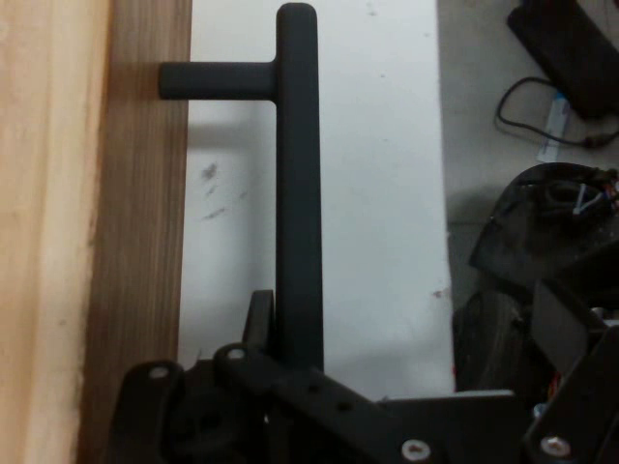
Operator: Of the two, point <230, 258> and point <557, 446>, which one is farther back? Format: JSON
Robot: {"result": "point <230, 258>"}
